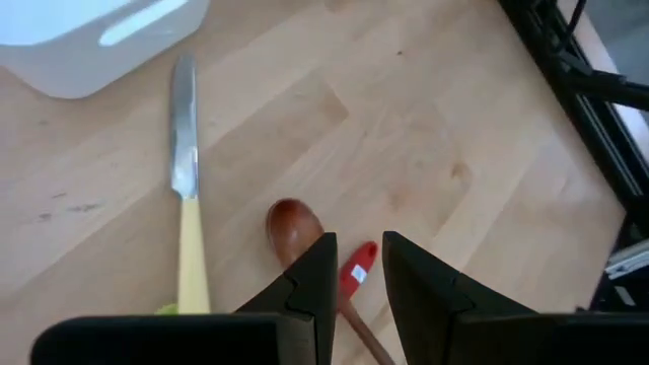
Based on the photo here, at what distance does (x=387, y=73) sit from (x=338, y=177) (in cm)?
11.8

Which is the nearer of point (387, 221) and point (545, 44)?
point (387, 221)

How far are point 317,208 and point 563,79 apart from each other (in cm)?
37.3

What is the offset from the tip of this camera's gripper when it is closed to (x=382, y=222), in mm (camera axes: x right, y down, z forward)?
(38, 13, 175)

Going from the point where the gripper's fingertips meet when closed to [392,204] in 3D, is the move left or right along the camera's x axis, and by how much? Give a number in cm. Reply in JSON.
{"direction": "right", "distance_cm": 4.8}

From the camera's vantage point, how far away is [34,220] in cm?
18.3

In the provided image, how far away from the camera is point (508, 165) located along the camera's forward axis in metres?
0.368

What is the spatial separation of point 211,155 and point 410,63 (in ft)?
0.702

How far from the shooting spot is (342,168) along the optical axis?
0.901 ft

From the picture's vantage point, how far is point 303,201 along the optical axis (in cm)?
25.6

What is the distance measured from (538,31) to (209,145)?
1.356 ft

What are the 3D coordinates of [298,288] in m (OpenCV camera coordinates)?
(-0.006, 0.021, 0.068)

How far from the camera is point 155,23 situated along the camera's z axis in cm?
18.0

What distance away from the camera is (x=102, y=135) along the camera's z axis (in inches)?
8.03

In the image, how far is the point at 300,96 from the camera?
26.8cm

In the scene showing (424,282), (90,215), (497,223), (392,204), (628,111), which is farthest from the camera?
(628,111)

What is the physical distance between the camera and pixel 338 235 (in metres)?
0.264

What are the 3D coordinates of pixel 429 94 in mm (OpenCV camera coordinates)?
(103, -92, 331)

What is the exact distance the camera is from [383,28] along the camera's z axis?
0.317 meters

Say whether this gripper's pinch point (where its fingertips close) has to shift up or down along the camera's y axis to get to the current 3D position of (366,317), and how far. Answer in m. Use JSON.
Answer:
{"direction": "down", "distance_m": 0.087}

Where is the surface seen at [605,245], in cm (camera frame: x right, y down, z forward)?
(37.2, 8.0, 43.3)

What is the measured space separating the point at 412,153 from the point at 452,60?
0.126m

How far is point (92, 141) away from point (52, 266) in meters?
0.076

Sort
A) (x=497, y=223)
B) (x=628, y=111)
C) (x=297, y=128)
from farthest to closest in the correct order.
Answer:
(x=628, y=111) → (x=497, y=223) → (x=297, y=128)

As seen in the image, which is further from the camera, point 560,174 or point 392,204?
point 560,174

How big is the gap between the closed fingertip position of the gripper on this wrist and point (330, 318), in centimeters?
3.4
